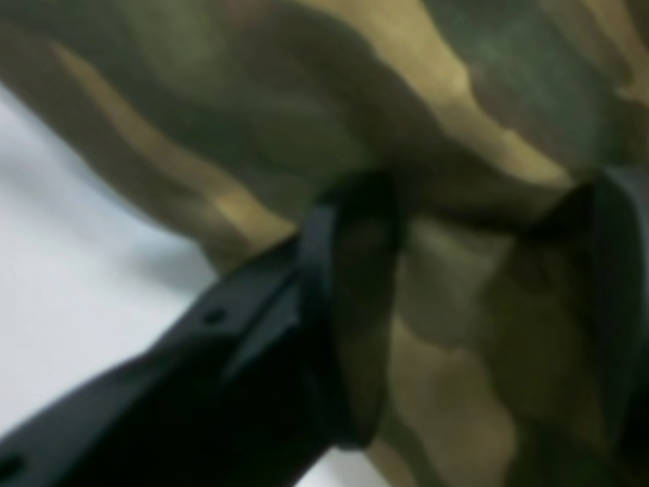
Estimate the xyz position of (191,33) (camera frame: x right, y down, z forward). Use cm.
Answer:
(-2.1, -3.4, 11.7)

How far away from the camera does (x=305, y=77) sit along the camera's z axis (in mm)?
115

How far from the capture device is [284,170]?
12.0 centimetres

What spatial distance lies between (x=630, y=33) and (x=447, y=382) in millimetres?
72

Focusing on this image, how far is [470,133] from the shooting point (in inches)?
4.31

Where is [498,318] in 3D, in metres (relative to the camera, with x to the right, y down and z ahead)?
(0.031, 0.014, 0.114)

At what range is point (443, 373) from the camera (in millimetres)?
116

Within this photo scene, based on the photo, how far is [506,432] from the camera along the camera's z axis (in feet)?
0.371

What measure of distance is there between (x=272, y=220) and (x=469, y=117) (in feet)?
0.127

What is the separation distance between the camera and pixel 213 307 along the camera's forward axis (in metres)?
0.091

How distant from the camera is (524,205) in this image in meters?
0.112

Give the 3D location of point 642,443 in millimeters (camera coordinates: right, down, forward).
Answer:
(44, 29, 83)

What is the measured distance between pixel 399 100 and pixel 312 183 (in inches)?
0.84

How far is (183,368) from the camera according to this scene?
7.9 cm

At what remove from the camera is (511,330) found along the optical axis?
0.373 ft

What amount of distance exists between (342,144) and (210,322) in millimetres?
42

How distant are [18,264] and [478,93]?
0.099 metres
